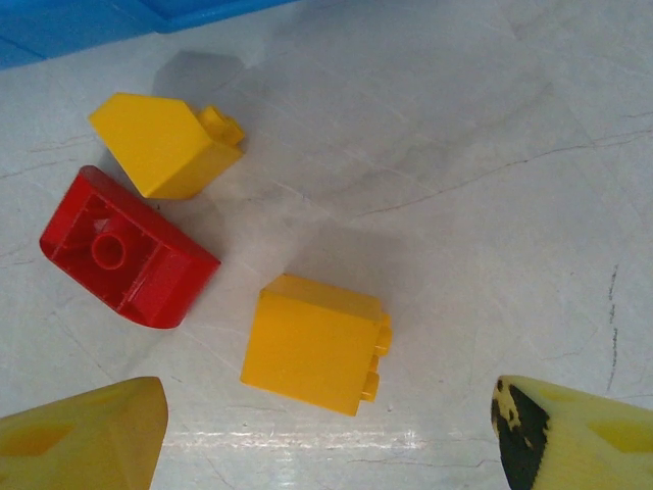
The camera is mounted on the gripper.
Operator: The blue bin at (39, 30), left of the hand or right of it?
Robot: Left.
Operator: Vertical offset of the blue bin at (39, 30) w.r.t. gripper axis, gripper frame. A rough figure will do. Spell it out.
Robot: Eight centimetres up.
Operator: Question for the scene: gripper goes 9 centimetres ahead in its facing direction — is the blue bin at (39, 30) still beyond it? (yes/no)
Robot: No.
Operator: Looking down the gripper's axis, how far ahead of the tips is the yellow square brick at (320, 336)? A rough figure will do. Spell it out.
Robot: Three centimetres.
